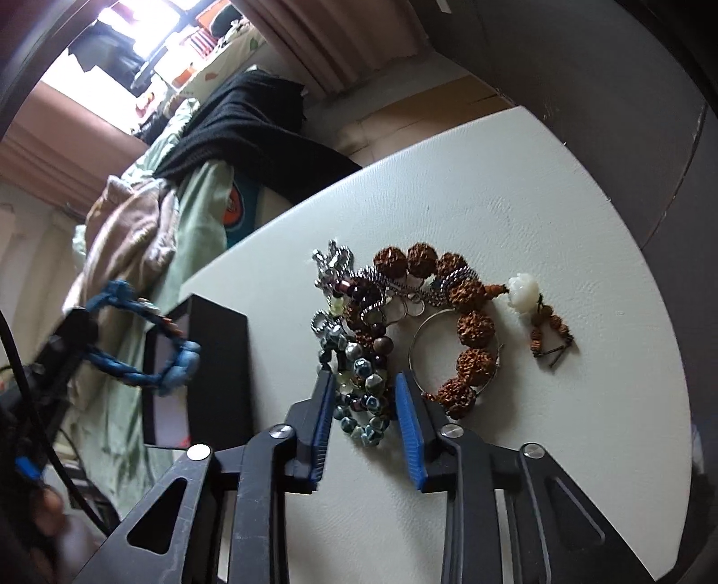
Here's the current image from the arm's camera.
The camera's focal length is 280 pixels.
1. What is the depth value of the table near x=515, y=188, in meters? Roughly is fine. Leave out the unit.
0.14
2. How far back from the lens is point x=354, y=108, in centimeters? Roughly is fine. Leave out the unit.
103
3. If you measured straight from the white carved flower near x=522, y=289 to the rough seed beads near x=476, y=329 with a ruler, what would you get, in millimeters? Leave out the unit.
29
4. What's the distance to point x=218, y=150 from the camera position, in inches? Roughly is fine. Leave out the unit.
19
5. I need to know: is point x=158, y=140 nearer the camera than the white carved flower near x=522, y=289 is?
nope
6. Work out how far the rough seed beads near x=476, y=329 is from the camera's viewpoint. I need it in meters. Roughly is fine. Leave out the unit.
0.12
